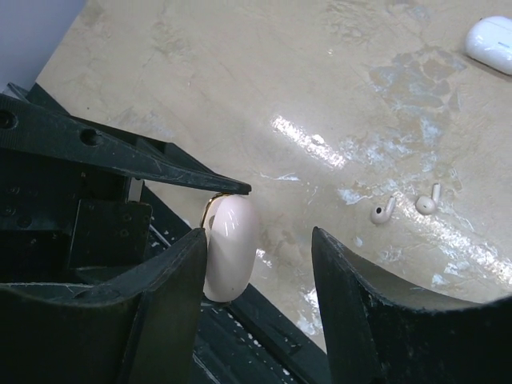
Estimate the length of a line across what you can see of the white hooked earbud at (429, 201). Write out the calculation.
True size ≈ 2.8 cm
Opposite edges: (419, 212), (440, 191)
Size in pixels = √((440 − 419)² + (212 − 191)²) = 30 px
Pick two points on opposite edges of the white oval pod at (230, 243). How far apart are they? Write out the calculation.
True size ≈ 5.2 cm
Opposite edges: (230, 195), (230, 300)
Size in pixels = 300 − 195 = 105 px
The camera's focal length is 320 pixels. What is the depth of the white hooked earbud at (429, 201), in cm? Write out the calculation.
Distance = focal length × true size ÷ size in pixels = 320 × 2.8 ÷ 30 = 29.9 cm
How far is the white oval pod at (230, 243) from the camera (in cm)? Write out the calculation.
Distance = focal length × true size ÷ size in pixels = 320 × 5.2 ÷ 105 = 15.8 cm
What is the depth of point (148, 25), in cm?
46.6
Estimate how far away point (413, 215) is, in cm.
30.3
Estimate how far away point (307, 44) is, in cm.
37.1
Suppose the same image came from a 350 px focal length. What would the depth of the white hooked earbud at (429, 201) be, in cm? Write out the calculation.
Distance = focal length × true size ÷ size in pixels = 350 × 2.8 ÷ 30 = 32.7 cm
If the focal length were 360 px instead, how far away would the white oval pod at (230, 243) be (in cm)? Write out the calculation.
Distance = focal length × true size ÷ size in pixels = 360 × 5.2 ÷ 105 = 17.8 cm
